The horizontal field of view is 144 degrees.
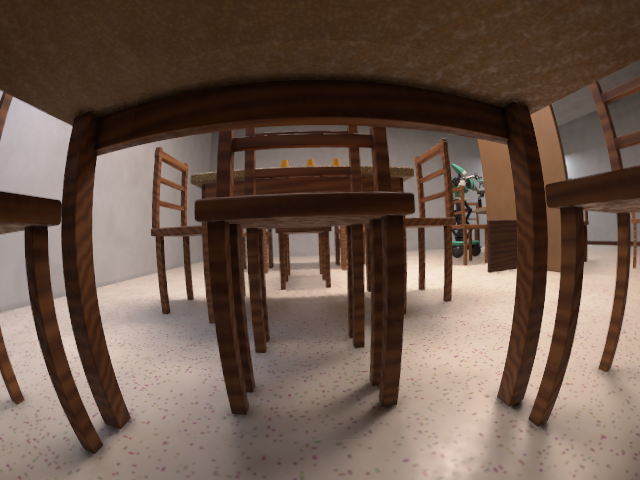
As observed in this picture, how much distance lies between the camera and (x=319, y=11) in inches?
8.84

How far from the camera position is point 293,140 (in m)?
0.571

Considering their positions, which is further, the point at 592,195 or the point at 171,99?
the point at 171,99

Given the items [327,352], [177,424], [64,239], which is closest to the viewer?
[64,239]

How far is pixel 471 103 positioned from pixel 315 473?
767mm

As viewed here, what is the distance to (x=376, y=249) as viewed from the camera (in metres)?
0.599

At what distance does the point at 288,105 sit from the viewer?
1.262ft

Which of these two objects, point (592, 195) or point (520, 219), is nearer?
point (592, 195)

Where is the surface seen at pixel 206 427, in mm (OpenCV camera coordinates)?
(-252, 416, 418)

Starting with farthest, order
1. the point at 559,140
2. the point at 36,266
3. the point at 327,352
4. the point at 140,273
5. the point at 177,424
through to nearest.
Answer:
1. the point at 140,273
2. the point at 559,140
3. the point at 327,352
4. the point at 177,424
5. the point at 36,266

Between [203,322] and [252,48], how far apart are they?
1216 mm

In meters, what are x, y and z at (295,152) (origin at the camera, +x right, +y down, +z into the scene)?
(-0.549, -1.960, 5.462)

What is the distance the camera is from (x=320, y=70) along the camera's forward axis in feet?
1.184

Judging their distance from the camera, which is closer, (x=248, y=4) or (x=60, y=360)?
(x=248, y=4)

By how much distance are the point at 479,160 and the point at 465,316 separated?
6.493 m

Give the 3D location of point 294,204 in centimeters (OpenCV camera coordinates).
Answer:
(-4.7, -6.5, 46.5)

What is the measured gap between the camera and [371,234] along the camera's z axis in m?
0.616

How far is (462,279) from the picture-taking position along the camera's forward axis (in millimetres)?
1941

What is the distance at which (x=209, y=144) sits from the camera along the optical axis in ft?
16.795

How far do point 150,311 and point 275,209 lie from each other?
1.334 meters

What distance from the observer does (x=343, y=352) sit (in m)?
0.839

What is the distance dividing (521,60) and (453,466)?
2.299 ft

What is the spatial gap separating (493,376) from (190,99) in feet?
3.223
